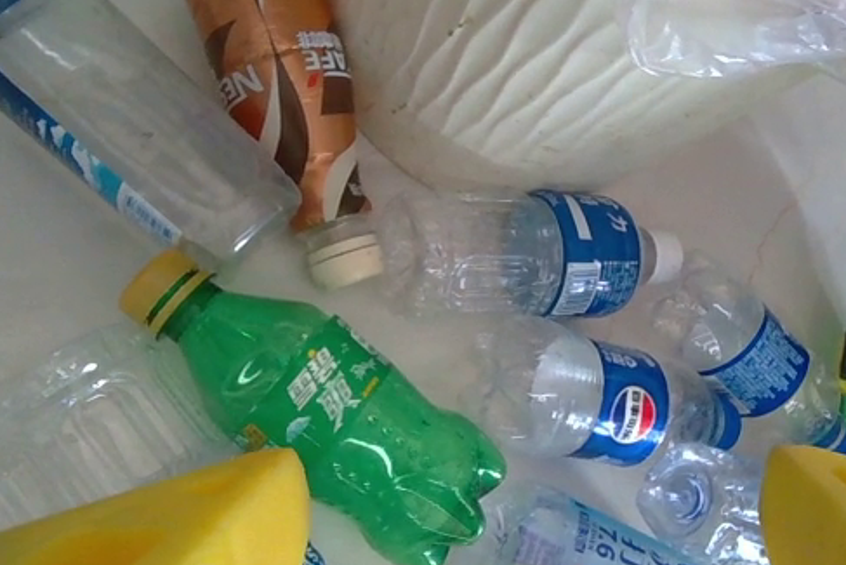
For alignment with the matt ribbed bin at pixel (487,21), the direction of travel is left.
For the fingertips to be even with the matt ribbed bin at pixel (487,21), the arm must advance 7.4 in.
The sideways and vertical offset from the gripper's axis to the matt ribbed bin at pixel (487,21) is 0.6 in to the left and 1.3 in up.
